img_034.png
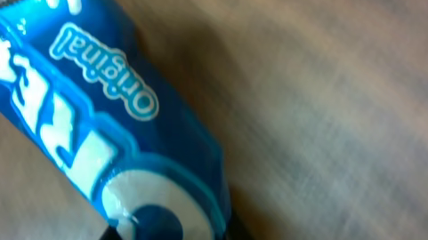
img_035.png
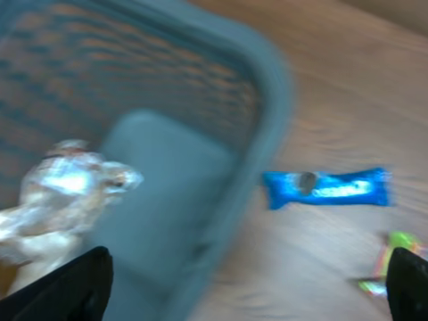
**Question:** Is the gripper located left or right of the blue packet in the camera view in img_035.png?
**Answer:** Left

